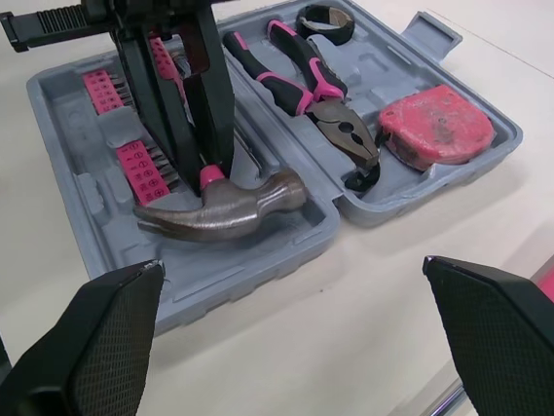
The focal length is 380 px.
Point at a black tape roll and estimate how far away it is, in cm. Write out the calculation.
Location: (311, 15)
Edge pixels: (297, 17), (353, 30)
Apparent size = √((353 − 297)² + (30 − 17)²) = 57 px
True size ≈ 4.4 cm
Distance = focal length × true size / apparent size = 380 × 4.4 / 57 = 29.3 cm
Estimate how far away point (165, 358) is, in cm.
16.6
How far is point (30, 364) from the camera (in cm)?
5.8
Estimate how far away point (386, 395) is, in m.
0.159
